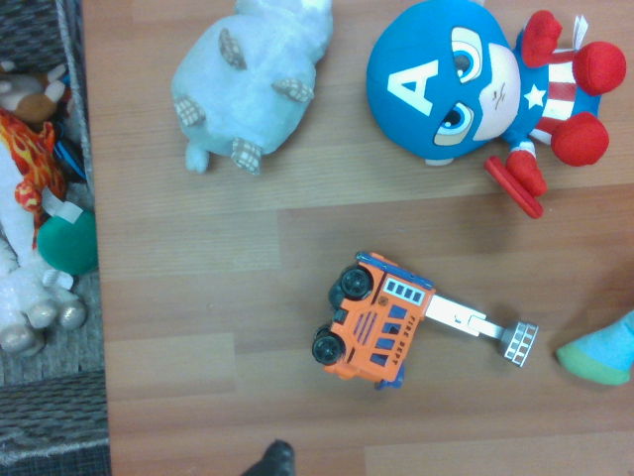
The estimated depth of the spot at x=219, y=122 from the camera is 41.0 cm.
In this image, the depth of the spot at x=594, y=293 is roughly 44.9 cm.
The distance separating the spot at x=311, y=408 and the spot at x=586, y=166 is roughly 27.3 cm.
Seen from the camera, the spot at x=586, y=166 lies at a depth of 45.3 cm.
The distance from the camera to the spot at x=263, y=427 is 44.3 cm.
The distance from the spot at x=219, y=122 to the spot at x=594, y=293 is 30.0 cm.
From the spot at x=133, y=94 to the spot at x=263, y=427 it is 26.6 cm.
